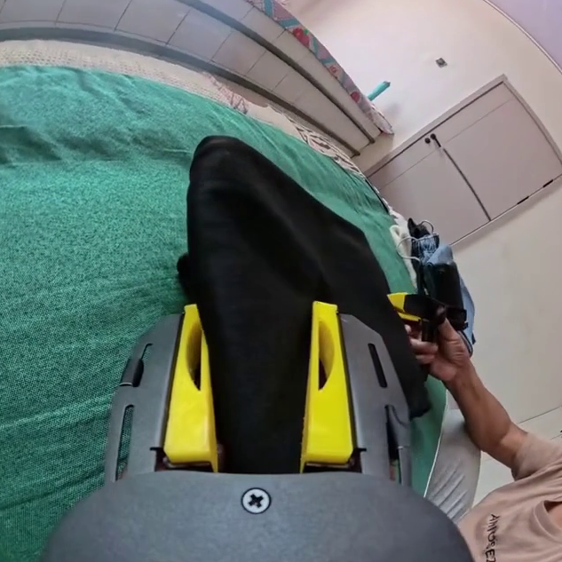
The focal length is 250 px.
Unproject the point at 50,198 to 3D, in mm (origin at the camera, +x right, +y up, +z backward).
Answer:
(-210, 85, -164)

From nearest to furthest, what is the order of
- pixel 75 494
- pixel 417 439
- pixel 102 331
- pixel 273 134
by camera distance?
pixel 75 494
pixel 102 331
pixel 417 439
pixel 273 134

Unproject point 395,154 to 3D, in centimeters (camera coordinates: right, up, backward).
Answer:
(143.1, 160.1, -276.4)

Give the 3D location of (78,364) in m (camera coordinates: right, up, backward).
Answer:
(-0.136, -0.053, -0.126)

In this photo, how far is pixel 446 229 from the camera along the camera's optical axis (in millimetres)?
2657

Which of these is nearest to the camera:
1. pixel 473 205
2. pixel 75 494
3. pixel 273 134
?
pixel 75 494

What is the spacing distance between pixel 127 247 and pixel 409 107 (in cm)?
360.2

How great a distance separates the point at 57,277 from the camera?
141 mm

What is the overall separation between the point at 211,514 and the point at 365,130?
3.254m

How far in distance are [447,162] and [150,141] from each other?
3.302 metres

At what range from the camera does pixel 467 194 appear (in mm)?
2421

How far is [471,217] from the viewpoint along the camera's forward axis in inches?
96.65

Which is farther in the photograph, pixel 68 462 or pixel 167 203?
pixel 167 203

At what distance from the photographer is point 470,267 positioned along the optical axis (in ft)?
8.458

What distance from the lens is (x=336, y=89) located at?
172.1cm

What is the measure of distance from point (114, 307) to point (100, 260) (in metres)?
0.044

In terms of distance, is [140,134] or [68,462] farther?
[140,134]

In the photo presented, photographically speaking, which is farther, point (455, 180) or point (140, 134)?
point (455, 180)

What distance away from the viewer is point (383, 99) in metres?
2.632

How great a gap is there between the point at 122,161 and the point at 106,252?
0.480 feet

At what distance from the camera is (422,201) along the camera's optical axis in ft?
8.998

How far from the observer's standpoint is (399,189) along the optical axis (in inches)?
112.64

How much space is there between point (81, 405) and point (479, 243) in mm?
3479
